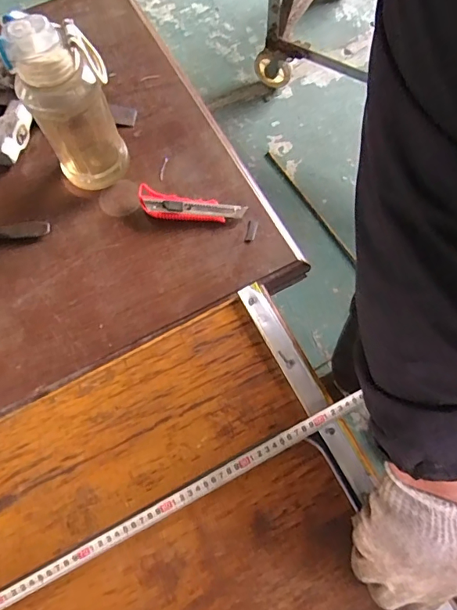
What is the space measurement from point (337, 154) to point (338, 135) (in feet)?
0.26

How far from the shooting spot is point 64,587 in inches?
20.22

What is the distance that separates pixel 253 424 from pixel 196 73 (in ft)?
5.07

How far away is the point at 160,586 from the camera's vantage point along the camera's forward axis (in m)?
0.51

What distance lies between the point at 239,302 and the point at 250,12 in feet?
5.49

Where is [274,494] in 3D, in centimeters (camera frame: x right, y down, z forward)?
(5.2, 21.7, 53.6)

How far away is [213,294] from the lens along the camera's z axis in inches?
24.42

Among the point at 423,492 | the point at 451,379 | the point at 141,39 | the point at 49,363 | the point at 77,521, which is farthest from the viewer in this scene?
the point at 141,39

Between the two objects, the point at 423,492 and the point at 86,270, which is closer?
the point at 423,492

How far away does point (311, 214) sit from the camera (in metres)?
1.50

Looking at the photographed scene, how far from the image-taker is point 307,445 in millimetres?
547

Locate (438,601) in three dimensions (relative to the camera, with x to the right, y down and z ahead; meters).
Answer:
(0.193, 0.272, 0.436)

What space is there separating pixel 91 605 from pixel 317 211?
1.27 metres

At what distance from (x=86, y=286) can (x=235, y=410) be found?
26.3cm

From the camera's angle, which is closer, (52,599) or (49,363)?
(52,599)

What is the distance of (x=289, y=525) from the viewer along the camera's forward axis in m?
0.53

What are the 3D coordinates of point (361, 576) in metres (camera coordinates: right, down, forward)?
(0.130, 0.264, 0.460)

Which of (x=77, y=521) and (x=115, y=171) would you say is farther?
(x=115, y=171)

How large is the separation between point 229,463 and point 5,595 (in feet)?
0.89

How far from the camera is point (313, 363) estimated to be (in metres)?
1.34

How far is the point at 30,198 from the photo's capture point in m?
0.68

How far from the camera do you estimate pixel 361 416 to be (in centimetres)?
125.7

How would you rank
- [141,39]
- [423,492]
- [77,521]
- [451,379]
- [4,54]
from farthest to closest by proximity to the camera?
[141,39]
[77,521]
[4,54]
[423,492]
[451,379]
